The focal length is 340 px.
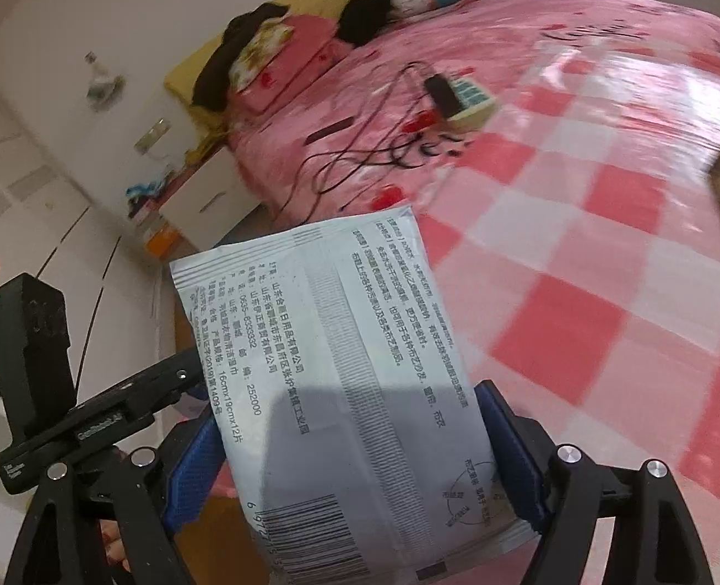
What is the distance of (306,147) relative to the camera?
77.9cm

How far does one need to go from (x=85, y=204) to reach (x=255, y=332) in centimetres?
226.1

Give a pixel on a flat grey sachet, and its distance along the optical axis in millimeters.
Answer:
(341, 389), 93 millimeters

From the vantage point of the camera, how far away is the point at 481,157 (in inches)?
9.37

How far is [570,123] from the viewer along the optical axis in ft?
0.737

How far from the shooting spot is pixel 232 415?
0.089 metres

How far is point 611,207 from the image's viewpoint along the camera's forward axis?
16.3 cm

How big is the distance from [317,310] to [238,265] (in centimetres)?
3.4

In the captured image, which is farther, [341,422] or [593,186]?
[593,186]

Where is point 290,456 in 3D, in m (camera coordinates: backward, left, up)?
(-0.085, 0.019, -0.045)

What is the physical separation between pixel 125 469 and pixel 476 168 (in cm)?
26.4

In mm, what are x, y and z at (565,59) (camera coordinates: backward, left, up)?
(-289, -255, 291)

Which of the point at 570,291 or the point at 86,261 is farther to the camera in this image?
the point at 86,261

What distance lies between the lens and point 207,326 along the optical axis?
0.334 ft

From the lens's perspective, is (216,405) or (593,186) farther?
(593,186)

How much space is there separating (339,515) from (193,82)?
2.139 meters

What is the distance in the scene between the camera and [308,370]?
95 mm

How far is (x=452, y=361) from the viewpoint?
9.7 cm
